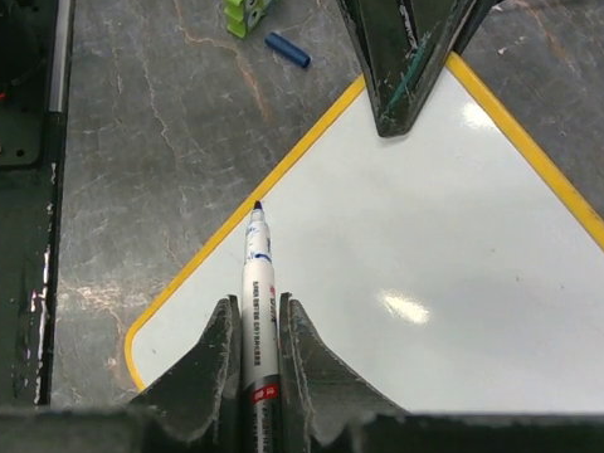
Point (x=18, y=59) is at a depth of 41.5 centimeters.
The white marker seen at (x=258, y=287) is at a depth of 14.7 centimeters.
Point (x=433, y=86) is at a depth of 22.4 centimeters.
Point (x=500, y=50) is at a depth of 49.5 centimeters.
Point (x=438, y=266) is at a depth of 24.5 centimeters.
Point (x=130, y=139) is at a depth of 44.1 centimeters.
